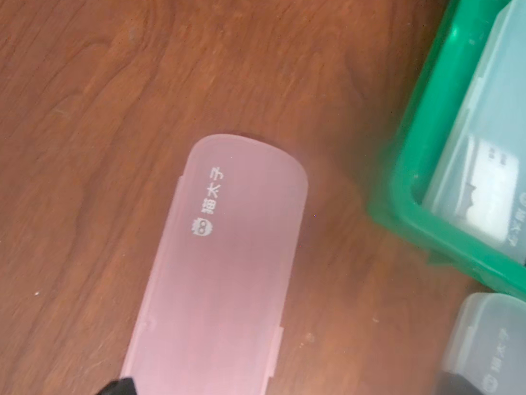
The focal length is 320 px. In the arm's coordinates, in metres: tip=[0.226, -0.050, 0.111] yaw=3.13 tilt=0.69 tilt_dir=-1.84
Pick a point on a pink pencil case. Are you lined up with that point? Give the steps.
Pink pencil case: pixel (204, 345)
Where the gripper would land if lowered vertically: (256, 334)
Error right in the picture: about -0.028 m
Error up in the picture: about -0.005 m
Picture right, in the arm's axes = (cos(yaw), sin(yaw)) = (cos(3.13), sin(3.13)) = (-1.000, 0.012)
Picture up, in the arm's axes = (-sin(yaw), cos(yaw)) = (-0.012, -1.000)
Move = error right * picture right + error up * picture up = -0.028 * (-1.000, 0.012) + (-0.005) * (-0.012, -1.000) = (0.028, 0.005) m
Goal = tip + move = (0.226, -0.050) + (0.028, 0.005) = (0.254, -0.045) m
Length of the move = sqrt(0.028^2 + 0.005^2) = 0.028 m
Lined up (within 0.02 m)? 0.028 >= 0.02, so no
